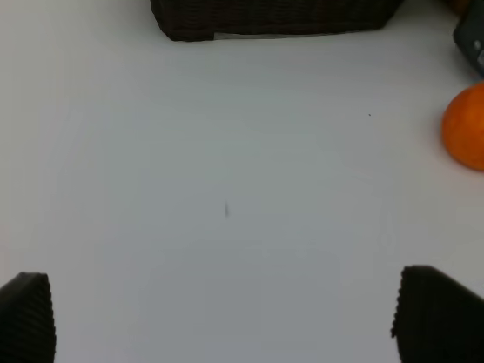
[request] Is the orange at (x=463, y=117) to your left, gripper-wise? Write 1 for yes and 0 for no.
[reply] 0
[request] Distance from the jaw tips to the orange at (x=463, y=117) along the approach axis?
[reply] Measured along the approach axis, the fingertips are short of the orange at (x=463, y=117) by 32.1 cm.
